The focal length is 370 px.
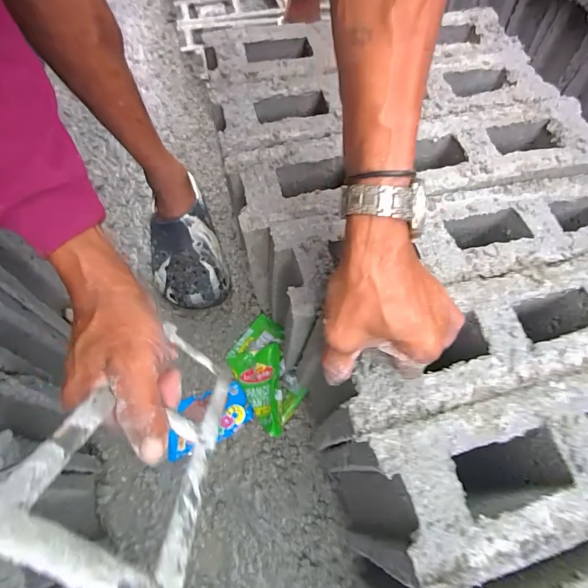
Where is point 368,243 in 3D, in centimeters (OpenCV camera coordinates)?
(4.6, -3.1, 22.7)

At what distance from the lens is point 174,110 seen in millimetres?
775

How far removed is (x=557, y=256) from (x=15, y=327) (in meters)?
0.578

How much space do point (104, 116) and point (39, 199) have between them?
0.917ft

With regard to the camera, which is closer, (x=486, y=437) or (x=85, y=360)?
(x=85, y=360)

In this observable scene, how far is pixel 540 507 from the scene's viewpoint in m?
0.242

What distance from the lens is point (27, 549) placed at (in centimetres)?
13.4

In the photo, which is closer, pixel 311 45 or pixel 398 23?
pixel 398 23

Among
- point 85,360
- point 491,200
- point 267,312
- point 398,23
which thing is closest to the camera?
point 398,23

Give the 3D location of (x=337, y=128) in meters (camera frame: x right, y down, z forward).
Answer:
(0.047, -0.178, 0.399)

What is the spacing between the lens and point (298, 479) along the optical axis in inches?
18.81

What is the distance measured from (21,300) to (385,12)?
1.518ft

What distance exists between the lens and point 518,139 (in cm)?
44.3

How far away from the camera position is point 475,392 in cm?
27.6

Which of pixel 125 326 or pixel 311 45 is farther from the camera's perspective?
pixel 311 45

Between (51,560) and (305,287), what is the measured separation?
23.1 centimetres

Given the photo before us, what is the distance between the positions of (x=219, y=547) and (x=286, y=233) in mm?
390

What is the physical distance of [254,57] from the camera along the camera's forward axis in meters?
0.440

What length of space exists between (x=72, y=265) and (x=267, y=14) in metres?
0.830

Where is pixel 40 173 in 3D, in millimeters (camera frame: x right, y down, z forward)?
(-166, -79, 244)

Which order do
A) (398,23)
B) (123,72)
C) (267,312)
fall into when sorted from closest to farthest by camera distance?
(398,23) → (123,72) → (267,312)

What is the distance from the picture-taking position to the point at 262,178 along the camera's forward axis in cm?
36.8

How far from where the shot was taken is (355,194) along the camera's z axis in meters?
0.224
